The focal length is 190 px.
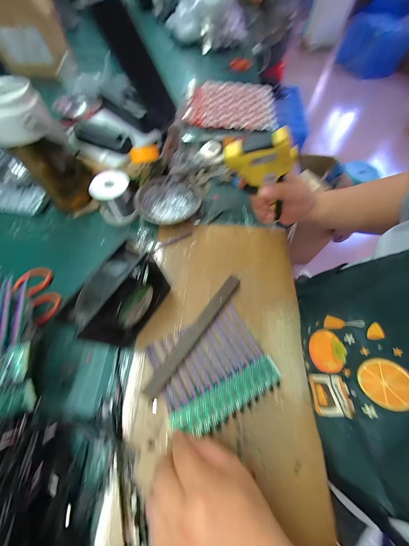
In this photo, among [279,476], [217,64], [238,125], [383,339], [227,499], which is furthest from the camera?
[217,64]

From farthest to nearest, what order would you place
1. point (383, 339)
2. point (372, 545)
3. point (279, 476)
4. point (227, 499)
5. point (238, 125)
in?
1. point (238, 125)
2. point (372, 545)
3. point (279, 476)
4. point (383, 339)
5. point (227, 499)

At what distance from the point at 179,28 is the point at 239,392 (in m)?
1.350

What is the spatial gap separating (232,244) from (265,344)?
0.630 feet

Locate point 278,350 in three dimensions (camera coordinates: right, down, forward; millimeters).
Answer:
(111, 117, 293)

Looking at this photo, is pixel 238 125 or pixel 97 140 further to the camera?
pixel 238 125

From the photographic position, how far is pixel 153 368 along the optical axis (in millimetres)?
275

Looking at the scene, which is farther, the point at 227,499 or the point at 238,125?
the point at 238,125

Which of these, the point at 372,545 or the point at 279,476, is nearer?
the point at 279,476

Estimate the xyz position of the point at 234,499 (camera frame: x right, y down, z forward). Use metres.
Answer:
(0.026, 0.193, 0.166)

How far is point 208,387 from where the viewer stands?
0.267m

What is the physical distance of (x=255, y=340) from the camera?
0.300 m

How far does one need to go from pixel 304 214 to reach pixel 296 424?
1.005ft

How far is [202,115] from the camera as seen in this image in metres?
0.581

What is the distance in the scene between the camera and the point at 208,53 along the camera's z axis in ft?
2.847

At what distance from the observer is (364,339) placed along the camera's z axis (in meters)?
0.224

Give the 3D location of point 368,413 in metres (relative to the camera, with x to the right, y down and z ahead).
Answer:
(0.173, 0.148, 0.206)

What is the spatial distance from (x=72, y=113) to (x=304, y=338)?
0.826 metres

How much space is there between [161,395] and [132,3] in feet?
5.472

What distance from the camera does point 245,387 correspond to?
26.6 centimetres

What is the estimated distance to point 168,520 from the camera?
0.159 metres

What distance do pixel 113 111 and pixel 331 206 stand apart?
477mm

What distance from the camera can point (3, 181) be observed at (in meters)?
0.407
